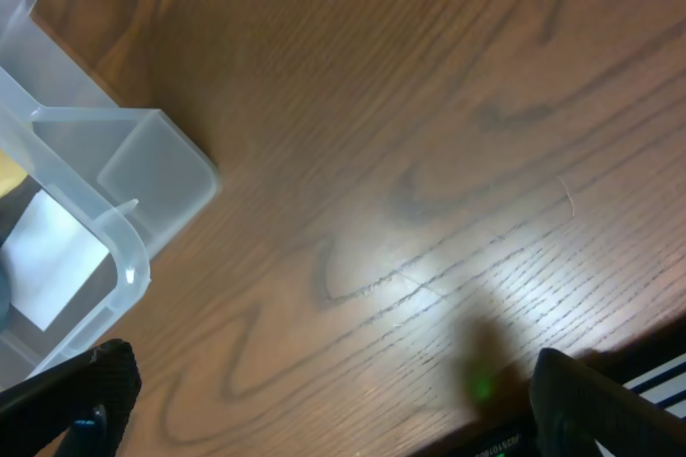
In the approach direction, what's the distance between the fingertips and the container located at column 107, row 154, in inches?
8.6
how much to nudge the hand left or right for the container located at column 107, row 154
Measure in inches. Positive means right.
-6.3
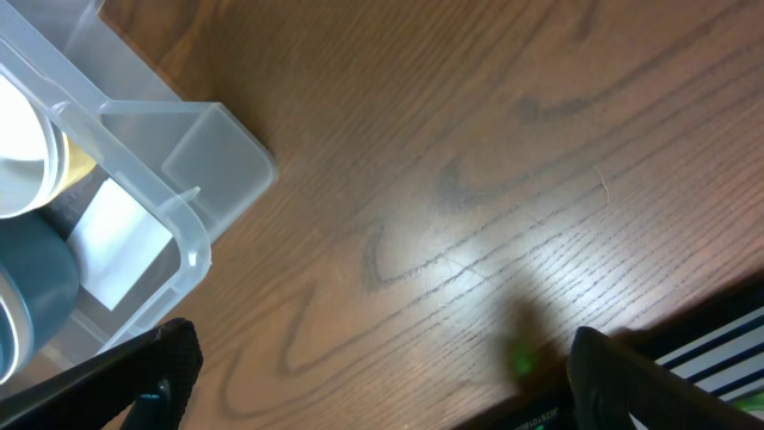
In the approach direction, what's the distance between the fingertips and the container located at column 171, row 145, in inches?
8.6
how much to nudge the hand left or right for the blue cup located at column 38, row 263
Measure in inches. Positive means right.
-10.4
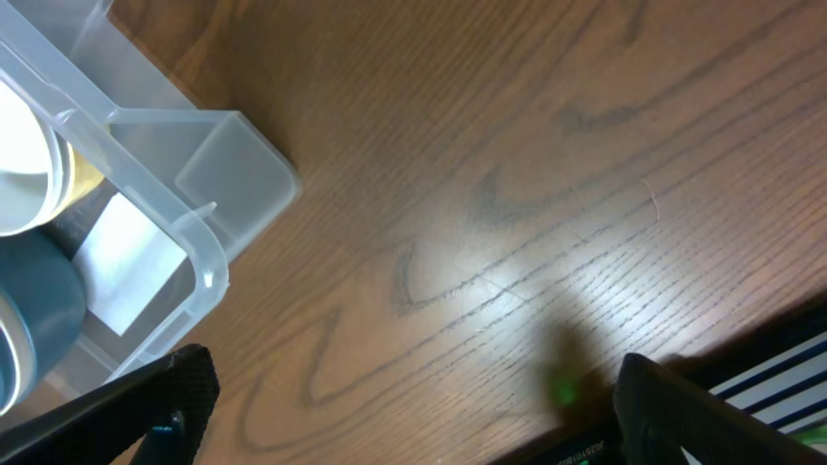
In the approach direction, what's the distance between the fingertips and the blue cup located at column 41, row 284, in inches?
7.1
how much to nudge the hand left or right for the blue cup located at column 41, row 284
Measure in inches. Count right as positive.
-10.4
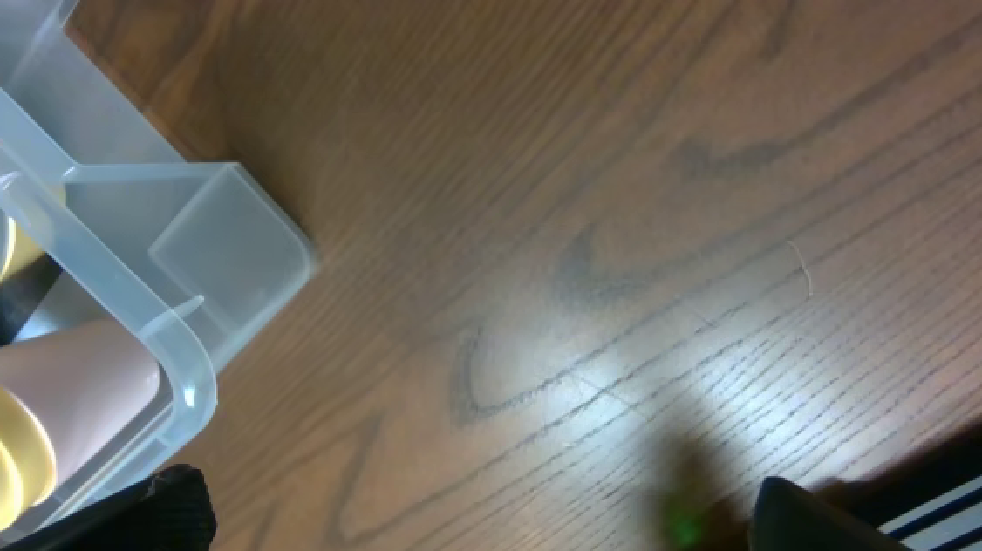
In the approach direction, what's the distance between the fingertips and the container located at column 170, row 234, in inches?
8.6
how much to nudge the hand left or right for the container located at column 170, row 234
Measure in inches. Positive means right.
-6.4
